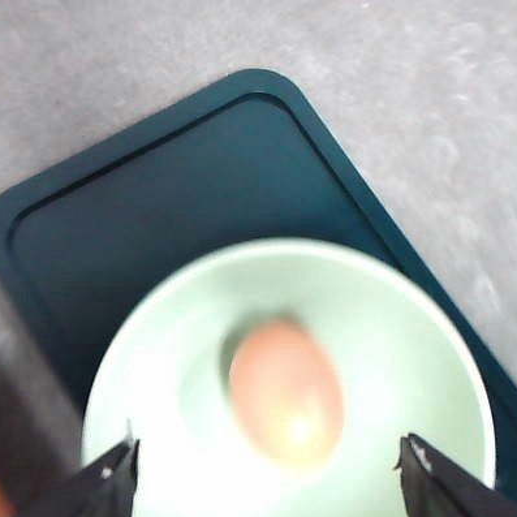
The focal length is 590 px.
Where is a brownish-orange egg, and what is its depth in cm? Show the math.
Pixel: (285, 395)
Endpoints: (252, 328), (320, 464)
Size in the image = √((320 − 252)² + (464 − 328)²) = 152 px
Real size ≈ 6.3 cm
Distance = focal length × real size / size in the image = 590 × 6.3 / 152 = 24.5 cm
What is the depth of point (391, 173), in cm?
29.1
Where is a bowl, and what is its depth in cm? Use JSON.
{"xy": [455, 378], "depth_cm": 21.9}
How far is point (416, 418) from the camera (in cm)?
23.6
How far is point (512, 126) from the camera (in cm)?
30.4
